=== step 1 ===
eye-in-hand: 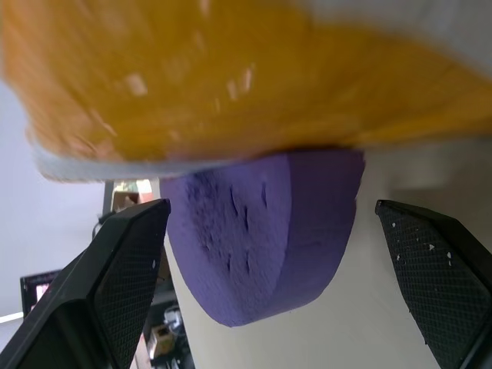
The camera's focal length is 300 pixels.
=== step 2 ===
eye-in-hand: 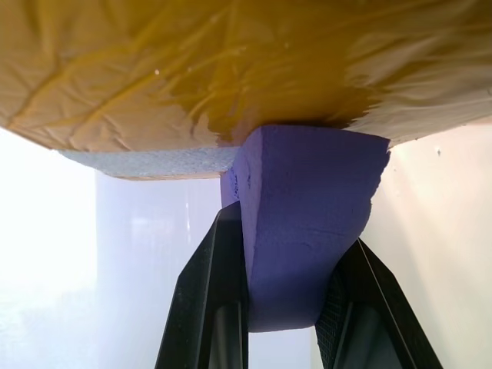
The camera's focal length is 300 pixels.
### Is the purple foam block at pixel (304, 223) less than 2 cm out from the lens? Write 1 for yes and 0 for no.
0

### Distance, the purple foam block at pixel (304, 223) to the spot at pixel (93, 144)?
5.0 cm.

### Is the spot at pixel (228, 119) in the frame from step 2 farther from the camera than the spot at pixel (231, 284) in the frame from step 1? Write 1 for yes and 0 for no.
0

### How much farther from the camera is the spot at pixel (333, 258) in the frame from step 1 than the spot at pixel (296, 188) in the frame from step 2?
3.1 cm.

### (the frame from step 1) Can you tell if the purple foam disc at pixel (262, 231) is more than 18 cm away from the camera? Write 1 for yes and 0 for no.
0

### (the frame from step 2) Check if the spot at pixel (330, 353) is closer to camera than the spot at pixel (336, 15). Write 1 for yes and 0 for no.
0

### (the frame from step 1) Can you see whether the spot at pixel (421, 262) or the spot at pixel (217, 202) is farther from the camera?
The spot at pixel (217, 202).

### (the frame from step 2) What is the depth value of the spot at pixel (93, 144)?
6.8 cm.

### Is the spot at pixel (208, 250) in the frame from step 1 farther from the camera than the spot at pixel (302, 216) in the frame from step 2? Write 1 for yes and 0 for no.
1

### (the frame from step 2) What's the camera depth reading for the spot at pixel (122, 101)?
5.1 cm.

